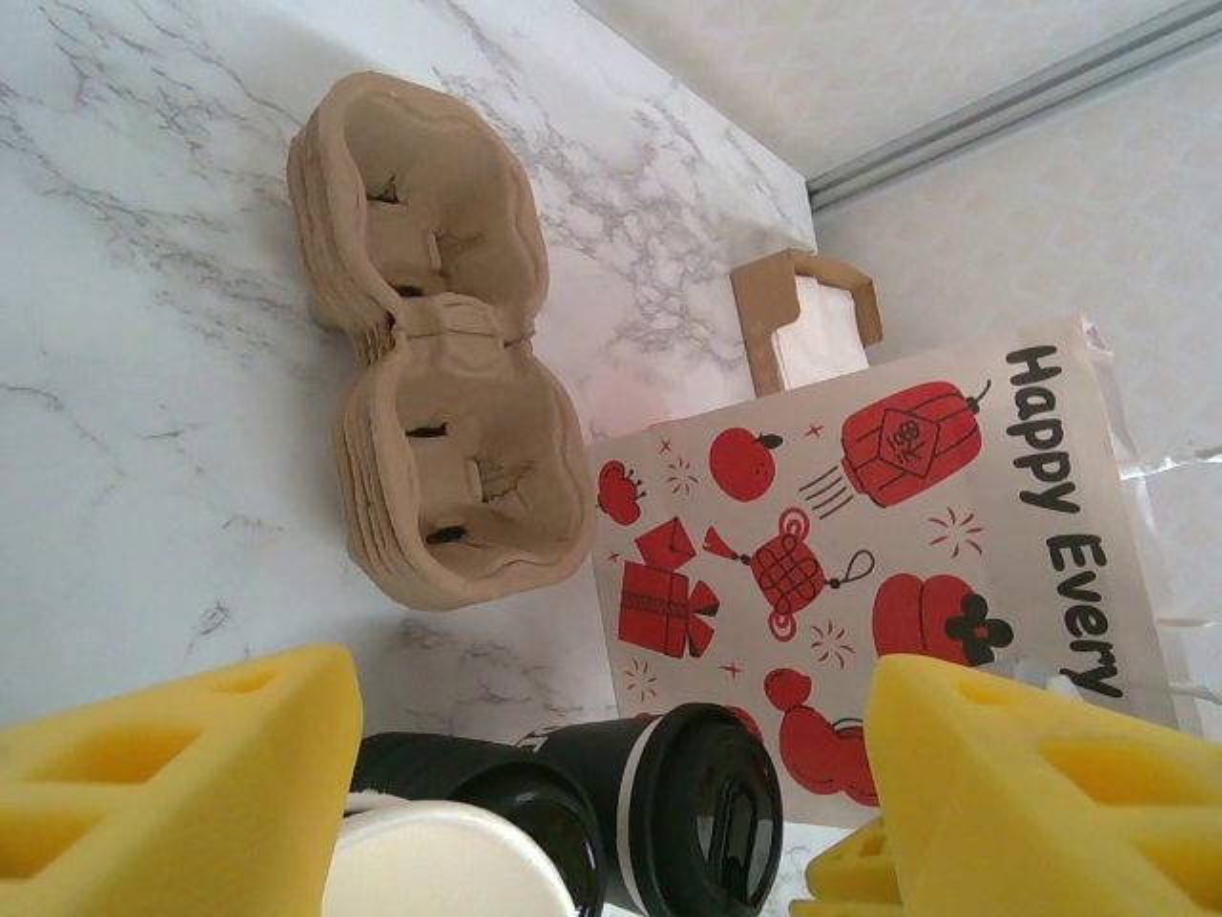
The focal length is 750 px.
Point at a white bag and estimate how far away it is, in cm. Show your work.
Location: (860, 518)
Endpoints: (612, 662), (1130, 524)
Size in the image = √((1130 - 612)² + (662 - 524)²) = 536 px
True size ≈ 26.4 cm
Distance = focal length × true size / size in the image = 750 × 26.4 / 536 = 36.9 cm
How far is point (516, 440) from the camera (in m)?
0.340
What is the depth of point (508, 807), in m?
0.244
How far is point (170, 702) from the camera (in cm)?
7.4
